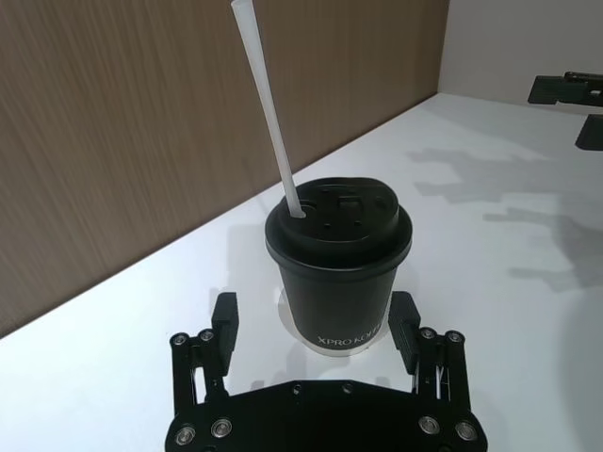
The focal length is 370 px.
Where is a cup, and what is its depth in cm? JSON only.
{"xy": [337, 256], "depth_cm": 20.7}
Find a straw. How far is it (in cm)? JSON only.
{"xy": [250, 23], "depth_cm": 14.2}
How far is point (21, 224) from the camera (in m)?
0.274
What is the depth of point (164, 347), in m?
0.280
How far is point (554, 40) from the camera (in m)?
0.588
